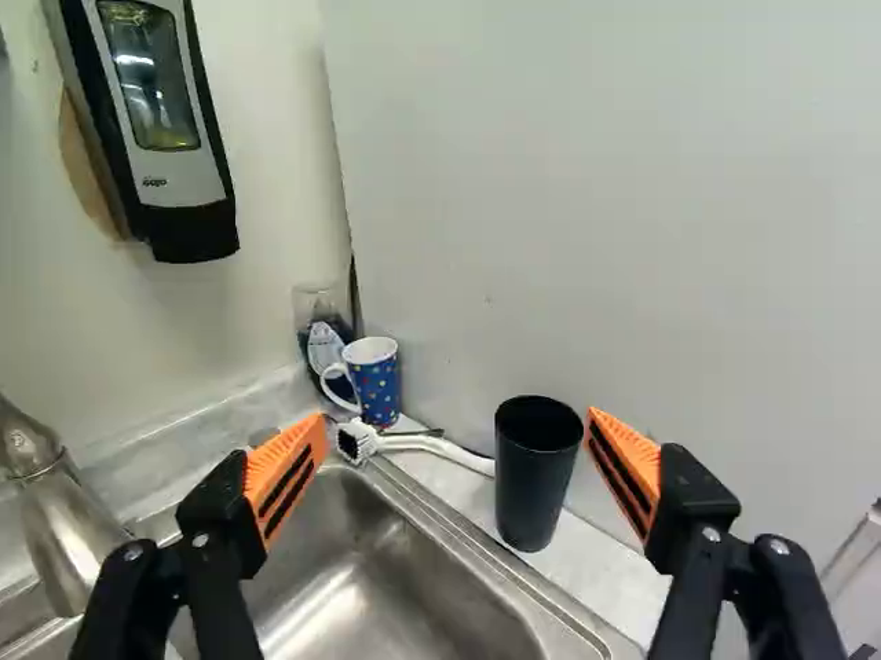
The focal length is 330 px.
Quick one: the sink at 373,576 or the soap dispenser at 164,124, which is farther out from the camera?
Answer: The sink
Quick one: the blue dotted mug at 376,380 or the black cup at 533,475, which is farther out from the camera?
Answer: The blue dotted mug
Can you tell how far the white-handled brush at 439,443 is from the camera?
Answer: Approximately 0.514 meters
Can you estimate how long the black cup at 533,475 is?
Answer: Approximately 0.182 meters
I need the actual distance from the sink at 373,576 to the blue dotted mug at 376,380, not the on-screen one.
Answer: Approximately 0.319 meters
